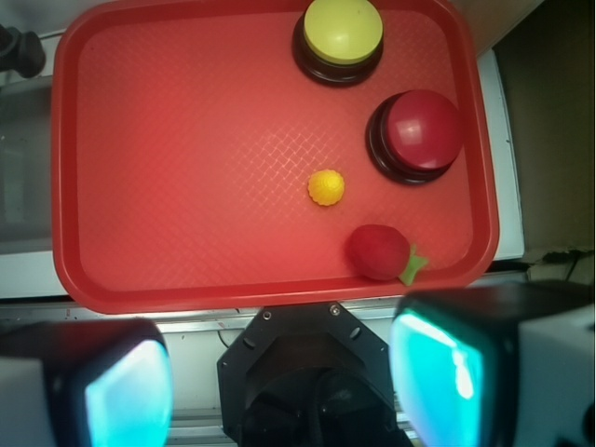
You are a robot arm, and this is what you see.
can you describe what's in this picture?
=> a red tray seen from above holds two dome-topped buttons, a small ridged yellow object and a rounded red item with a green end, with parts of a gripper at the bottom edge.
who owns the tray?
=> i can't tell who owns it from a photo.
Under 500 millimeters from the camera, the surface at 148,115? Write 1 for yes and 0 for no.
=> 1
Guess how far the red button @ 424,130 is from the lens. (in mm) Tell me briefly.
=> Looks like 252 millimeters.
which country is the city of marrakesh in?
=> morocco
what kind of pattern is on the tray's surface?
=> a fine criss-cross texture
